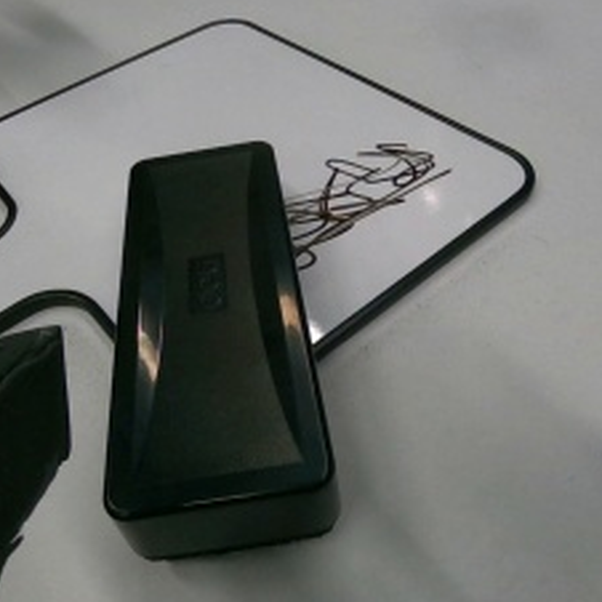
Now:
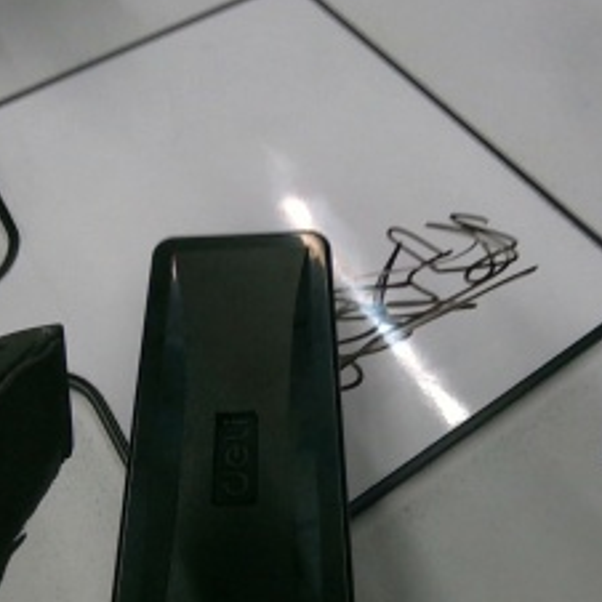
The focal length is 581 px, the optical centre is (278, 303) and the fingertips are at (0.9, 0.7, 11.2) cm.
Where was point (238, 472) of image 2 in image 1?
[210, 291]
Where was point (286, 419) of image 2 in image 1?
[247, 253]
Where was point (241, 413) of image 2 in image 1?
[210, 256]
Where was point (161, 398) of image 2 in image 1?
[143, 254]
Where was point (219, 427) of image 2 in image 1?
[193, 267]
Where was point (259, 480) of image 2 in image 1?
[228, 294]
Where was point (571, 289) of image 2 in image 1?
[481, 180]
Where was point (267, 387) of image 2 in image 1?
[230, 236]
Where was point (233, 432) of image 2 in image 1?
[204, 269]
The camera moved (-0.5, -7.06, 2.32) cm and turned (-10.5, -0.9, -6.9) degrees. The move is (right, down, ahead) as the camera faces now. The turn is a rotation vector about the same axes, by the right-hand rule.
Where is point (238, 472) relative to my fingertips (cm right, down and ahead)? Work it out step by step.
Match in image 1: (210, 291)
Lens distortion: small
With the camera's turn undone = (210, 291) rotated by (10.5, 0.9, 6.9) degrees = (226, 175)
Shift in y = 175 - 472 = -297 px
Pixels from centre = 175 - 303 = -128 px
Depth = (focal length * move down - pixels from centre * move ahead) / shift = (581 * (-7.06) - (-128) * 2.32) / (-297) = (-4101.86 - (-296.96)) / (-297) = -3804.9 / (-297) = 12.8 cm
Right of the camera = (x - centre x) * depth / focal length = (238 - 278) * 12.8 / 581 = -0.9 cm
Down from the camera = (y - centre y) * depth / focal length = (472 - 303) * 12.8 / 581 = 3.7 cm
Offset = (right, down, depth) - fingertips = (-0.9, 3.7, 12.8) - (0.9, 0.7, 11.2) = (-1.8, 3.0, 1.6) cm
Would closing now pinch that exact spot? no
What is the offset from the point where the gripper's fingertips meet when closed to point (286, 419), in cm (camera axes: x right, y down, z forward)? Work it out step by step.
Match in image 1: (247, 253)
Lens distortion: small
With the camera's turn undone = (247, 253) rotated by (10.5, 0.9, 6.9) degrees = (268, 140)
Shift in y = 140 - 419 = -279 px
Pixels from centre = 140 - 303 = -163 px
Depth = (focal length * move down - pixels from centre * move ahead) / shift = (581 * (-7.06) - (-163) * 2.32) / (-279) = (-4101.86 - (-378.16)) / (-279) = -3723.7 / (-279) = 13.3 cm
Right of the camera = (x - centre x) * depth / focal length = (286 - 278) * 13.3 / 581 = 0.2 cm
Down from the camera = (y - centre y) * depth / focal length = (419 - 303) * 13.3 / 581 = 2.7 cm
Offset = (right, down, depth) - fingertips = (0.2, 2.7, 13.3) - (0.9, 0.7, 11.2) = (-0.7, 2.0, 2.1) cm
Would closing now pinch that exact spot? no
